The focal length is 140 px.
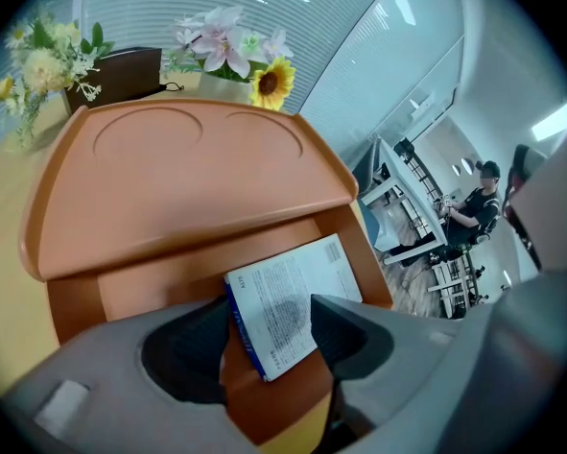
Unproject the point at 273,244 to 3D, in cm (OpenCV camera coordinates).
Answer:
(-0.9, 1.7, 14.1)

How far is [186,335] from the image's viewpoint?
44 millimetres

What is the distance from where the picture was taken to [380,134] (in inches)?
56.11

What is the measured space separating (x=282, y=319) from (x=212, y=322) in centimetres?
5.6

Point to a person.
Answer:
(475, 206)

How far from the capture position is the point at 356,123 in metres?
1.080

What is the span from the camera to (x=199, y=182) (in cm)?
7.4

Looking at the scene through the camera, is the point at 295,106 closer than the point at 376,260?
No

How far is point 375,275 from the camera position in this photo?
13.4cm

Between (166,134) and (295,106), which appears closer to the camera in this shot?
(166,134)

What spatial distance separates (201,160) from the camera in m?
0.080

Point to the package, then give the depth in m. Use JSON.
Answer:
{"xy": [288, 298], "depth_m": 0.109}

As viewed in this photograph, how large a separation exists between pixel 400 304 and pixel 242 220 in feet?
6.902

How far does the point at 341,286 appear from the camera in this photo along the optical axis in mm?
139

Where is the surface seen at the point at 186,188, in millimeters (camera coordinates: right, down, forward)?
(-54, -21, 69)

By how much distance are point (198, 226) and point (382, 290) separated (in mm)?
175

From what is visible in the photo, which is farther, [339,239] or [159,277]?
[339,239]

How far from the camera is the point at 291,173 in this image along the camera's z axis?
0.114 meters

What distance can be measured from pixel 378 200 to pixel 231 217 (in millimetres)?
2677
